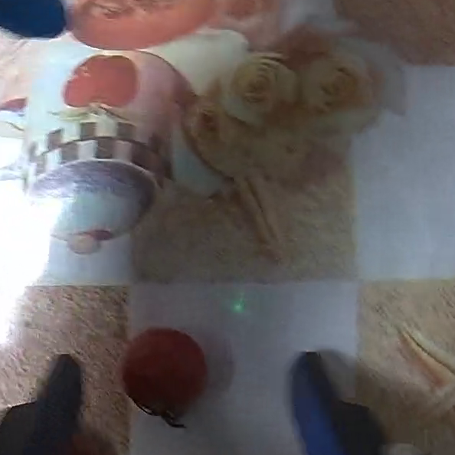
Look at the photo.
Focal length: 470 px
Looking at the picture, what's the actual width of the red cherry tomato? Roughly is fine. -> About 2 centimetres
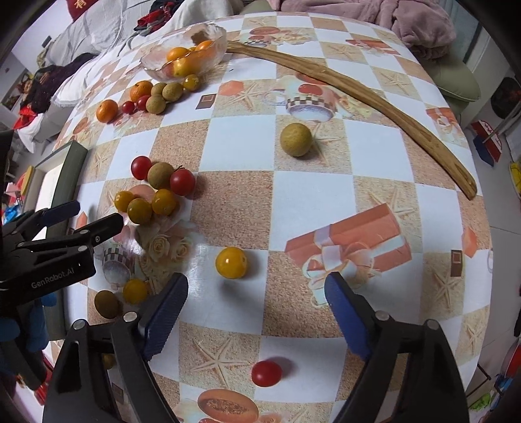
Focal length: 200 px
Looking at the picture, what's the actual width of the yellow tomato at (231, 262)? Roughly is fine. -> About 2 centimetres
